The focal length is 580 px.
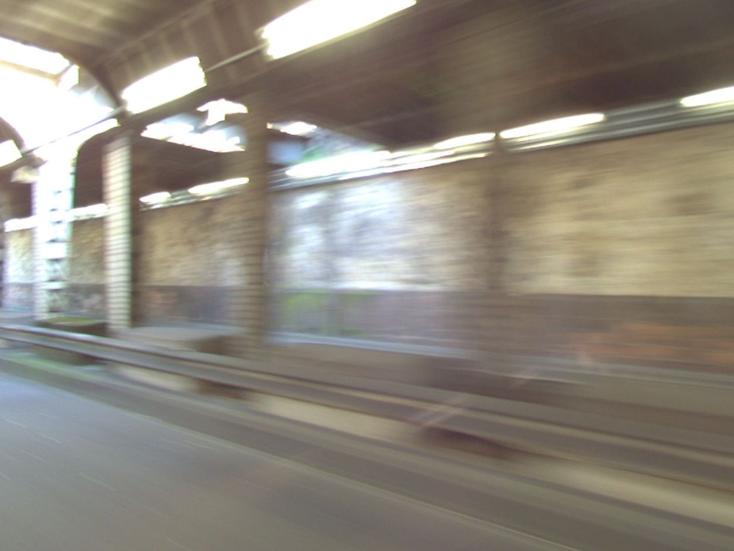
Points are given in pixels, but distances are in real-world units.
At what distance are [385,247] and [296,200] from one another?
344 cm

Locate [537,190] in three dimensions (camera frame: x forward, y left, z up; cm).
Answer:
(1109, -327, 158)

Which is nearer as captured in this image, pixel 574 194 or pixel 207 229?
pixel 574 194

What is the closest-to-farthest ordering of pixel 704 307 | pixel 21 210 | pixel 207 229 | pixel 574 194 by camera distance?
pixel 704 307 → pixel 574 194 → pixel 207 229 → pixel 21 210

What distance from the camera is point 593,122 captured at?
1017cm

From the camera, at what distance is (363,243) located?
14.2 meters

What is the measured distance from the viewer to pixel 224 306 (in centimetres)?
1791

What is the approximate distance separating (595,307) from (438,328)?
3444mm

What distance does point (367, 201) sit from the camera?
46.3ft

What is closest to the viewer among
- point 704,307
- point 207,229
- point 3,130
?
point 704,307

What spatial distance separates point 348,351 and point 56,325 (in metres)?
5.03

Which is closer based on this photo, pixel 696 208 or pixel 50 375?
pixel 696 208

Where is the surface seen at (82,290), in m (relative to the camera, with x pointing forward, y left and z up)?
(24.90, 12.00, -0.61)

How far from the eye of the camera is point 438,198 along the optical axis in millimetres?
12661

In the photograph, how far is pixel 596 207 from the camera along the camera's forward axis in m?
10.4

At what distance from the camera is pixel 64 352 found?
9707 millimetres

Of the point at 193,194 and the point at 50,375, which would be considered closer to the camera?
the point at 50,375

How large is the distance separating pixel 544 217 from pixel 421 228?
9.58 ft

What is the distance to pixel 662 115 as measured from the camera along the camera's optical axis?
939cm

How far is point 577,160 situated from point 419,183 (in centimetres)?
365

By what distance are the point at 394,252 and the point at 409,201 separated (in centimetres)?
120

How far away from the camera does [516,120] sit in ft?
15.3

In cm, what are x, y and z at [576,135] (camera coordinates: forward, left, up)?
(1056, -385, 248)
